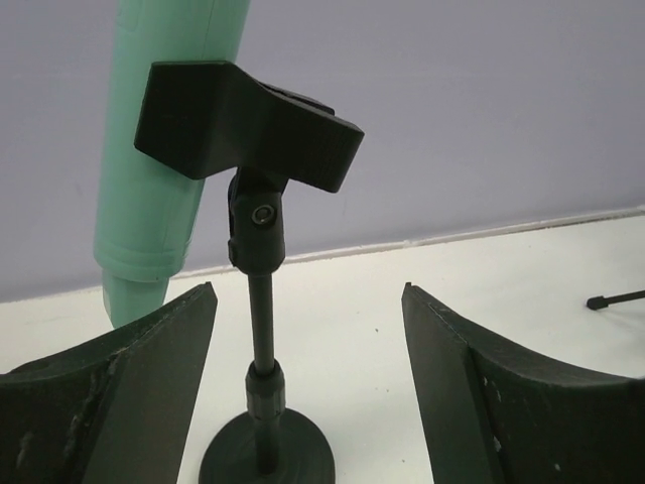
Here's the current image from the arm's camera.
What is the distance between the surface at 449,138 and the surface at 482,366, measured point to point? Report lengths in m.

Roughly 0.490 m.

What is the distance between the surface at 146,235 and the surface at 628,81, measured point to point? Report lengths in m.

Roughly 0.688 m.

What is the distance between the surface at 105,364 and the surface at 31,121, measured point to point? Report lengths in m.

Roughly 0.382 m.

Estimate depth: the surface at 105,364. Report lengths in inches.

The surface at 105,364 sits about 3.1 in away.

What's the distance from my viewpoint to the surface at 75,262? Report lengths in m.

The depth is 0.455 m.

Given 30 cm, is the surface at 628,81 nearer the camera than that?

no

